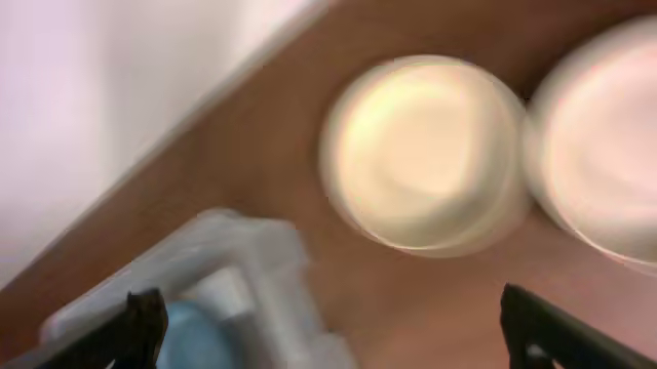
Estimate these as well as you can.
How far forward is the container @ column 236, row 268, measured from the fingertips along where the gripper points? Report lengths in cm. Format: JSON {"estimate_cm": 33.9}
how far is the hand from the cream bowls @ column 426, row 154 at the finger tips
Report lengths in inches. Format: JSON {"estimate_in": 13.0}
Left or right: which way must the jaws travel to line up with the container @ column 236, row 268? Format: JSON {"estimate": "left"}
